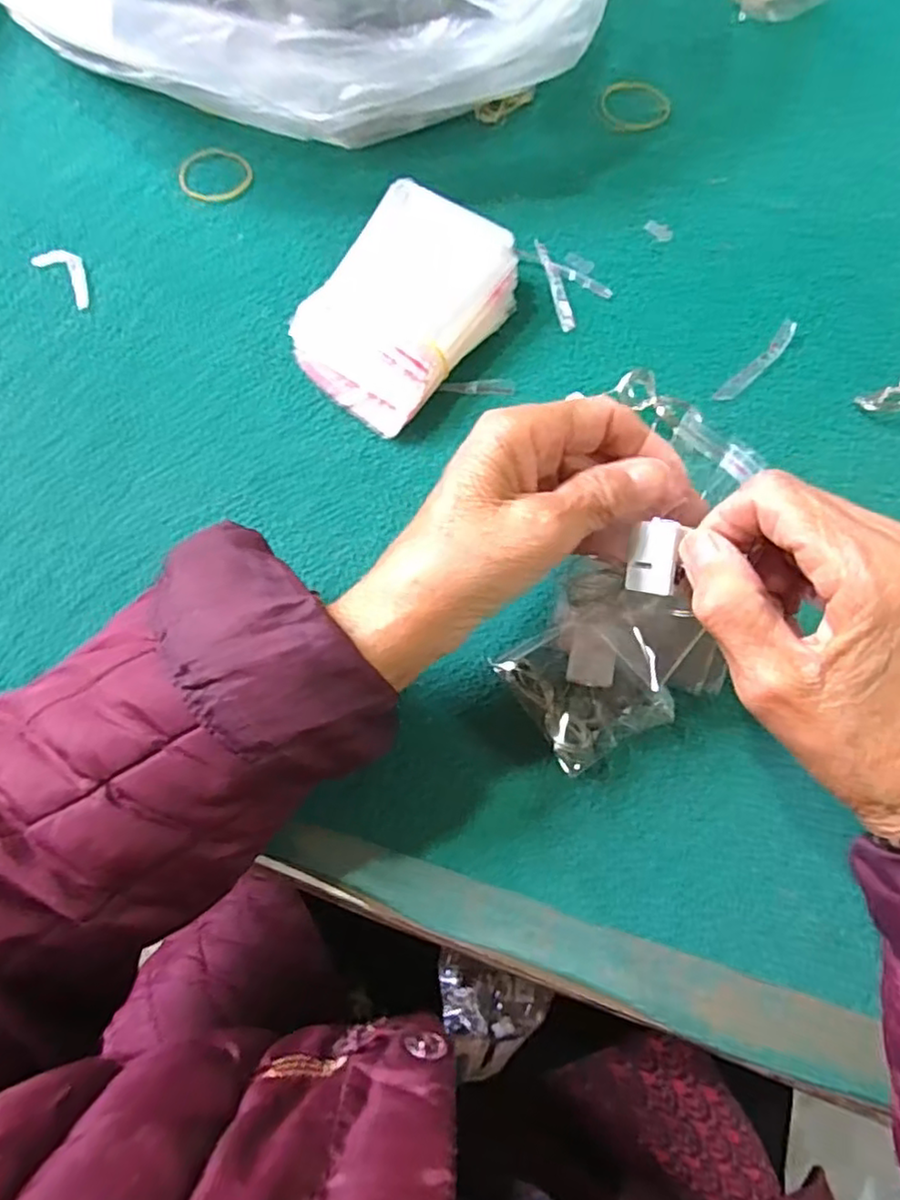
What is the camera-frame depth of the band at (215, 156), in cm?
40.5
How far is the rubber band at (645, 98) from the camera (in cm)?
41.9
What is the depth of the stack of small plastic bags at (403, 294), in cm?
34.5
